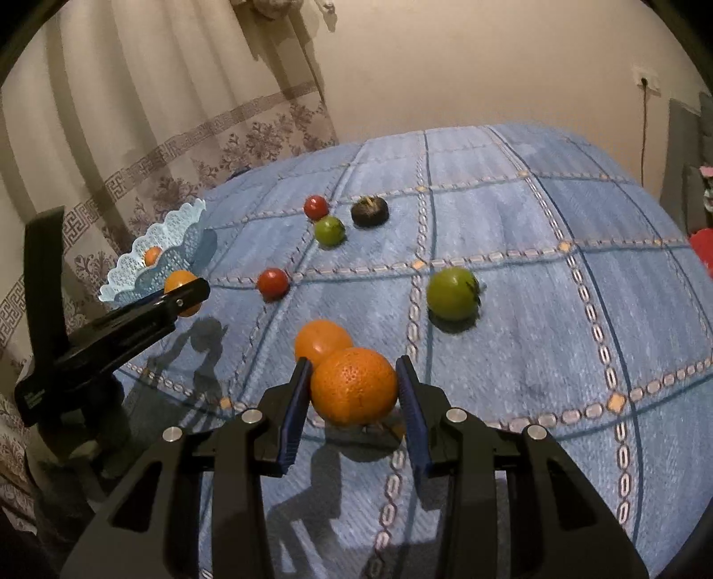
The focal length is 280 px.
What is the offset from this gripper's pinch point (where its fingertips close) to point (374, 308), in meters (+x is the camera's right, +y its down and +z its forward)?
(0.013, -0.026, 0.066)

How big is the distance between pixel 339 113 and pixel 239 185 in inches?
29.16

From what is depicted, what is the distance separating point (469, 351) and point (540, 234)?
0.127 meters

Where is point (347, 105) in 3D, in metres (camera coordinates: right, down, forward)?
(-0.027, -0.790, 0.953)

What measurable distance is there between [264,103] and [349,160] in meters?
0.488

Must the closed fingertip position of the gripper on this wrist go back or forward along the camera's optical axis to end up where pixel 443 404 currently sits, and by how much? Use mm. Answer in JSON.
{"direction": "back", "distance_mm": 48}

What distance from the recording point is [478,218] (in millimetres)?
227

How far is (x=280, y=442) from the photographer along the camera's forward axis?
0.066 meters

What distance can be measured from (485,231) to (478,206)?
0.042 meters

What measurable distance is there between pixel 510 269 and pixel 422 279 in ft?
0.224

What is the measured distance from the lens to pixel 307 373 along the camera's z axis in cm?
10.8

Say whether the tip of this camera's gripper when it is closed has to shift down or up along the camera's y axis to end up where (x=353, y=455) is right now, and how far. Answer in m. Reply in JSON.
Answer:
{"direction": "down", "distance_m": 0.049}

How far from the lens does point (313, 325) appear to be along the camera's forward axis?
164mm

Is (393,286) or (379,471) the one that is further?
(393,286)

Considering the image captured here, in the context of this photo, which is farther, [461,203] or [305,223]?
[305,223]

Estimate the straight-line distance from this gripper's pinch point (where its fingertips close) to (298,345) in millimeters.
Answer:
45

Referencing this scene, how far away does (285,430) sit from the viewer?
0.071 meters

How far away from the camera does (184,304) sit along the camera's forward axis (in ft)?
0.560

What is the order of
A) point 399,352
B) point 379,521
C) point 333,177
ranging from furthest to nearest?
1. point 333,177
2. point 399,352
3. point 379,521

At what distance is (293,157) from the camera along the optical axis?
1.813 ft

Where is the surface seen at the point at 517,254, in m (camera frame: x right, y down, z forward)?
(0.126, -0.031, 0.185)

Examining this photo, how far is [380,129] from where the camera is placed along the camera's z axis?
1006mm

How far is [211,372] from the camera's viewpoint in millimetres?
195

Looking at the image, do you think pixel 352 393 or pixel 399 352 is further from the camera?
pixel 399 352

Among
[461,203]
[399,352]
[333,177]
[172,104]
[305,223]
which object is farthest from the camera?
[172,104]

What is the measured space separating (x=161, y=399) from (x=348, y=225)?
9.94 inches

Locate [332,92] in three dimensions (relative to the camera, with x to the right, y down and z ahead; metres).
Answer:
(-0.090, -0.844, 0.921)
